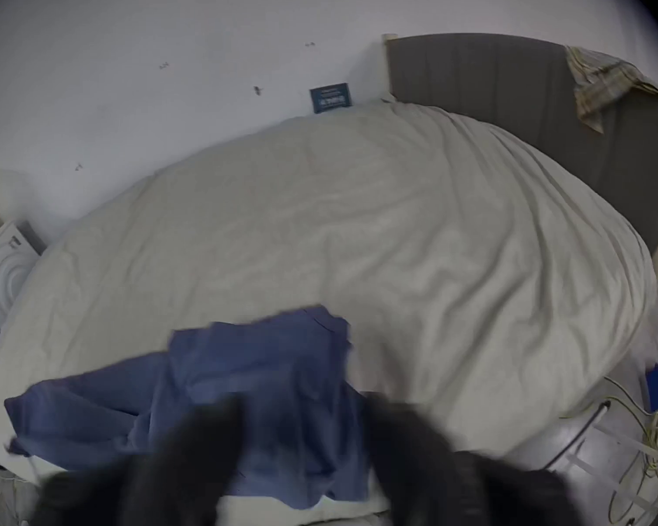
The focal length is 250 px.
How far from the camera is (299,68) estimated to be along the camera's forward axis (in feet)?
2.874

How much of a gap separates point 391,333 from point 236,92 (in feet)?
3.705

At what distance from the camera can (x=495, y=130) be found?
465 mm

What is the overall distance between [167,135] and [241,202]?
842 millimetres

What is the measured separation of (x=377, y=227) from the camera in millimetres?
337

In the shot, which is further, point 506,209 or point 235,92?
point 235,92

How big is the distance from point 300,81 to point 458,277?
1084mm

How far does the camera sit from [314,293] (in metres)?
0.277

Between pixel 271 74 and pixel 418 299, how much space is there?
3.626 feet

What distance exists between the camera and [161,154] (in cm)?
92.2

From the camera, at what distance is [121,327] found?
28.1 centimetres

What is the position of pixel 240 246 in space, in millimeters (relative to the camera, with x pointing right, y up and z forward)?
(-133, 27, 360)

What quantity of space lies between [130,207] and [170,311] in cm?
62.5

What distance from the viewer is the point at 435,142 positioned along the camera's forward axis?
49.6 cm

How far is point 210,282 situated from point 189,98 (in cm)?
99.7

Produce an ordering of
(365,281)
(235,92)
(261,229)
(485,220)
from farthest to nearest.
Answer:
(235,92), (261,229), (485,220), (365,281)

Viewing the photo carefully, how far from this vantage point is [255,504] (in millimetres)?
132

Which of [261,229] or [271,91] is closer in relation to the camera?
[261,229]

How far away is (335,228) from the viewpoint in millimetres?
349

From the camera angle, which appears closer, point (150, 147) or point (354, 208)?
point (354, 208)

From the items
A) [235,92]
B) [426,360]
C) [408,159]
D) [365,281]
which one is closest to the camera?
[426,360]

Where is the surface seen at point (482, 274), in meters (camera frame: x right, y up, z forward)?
(0.179, -0.009, 0.255)

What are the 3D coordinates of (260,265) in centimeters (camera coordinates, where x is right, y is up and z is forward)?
(-9.1, -0.2, 32.4)
